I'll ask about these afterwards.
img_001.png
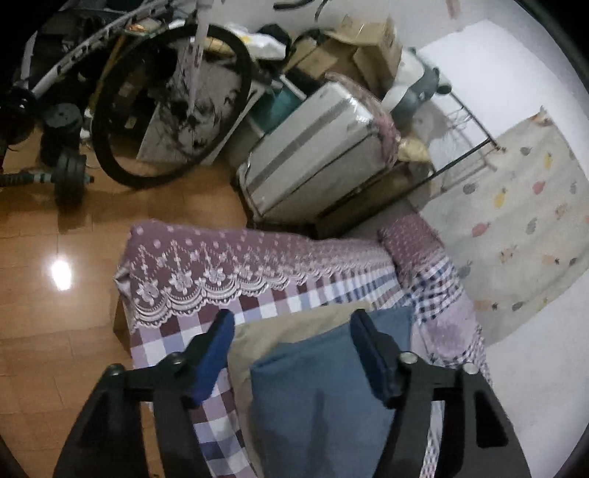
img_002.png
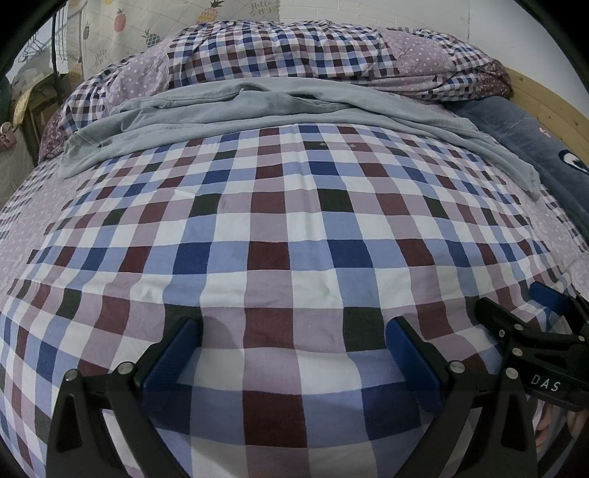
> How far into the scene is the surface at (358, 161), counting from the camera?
About 20.4 centimeters
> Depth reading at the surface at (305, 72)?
About 46.9 centimeters
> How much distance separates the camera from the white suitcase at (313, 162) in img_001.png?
About 79.2 centimeters
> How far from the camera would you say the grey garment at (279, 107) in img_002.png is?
About 28.4 centimeters
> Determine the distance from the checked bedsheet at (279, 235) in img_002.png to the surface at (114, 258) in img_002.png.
About 12.7 centimeters
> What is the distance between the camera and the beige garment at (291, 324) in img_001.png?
About 23.4 centimeters
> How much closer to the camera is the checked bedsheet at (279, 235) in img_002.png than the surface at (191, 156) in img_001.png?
78.0 centimeters
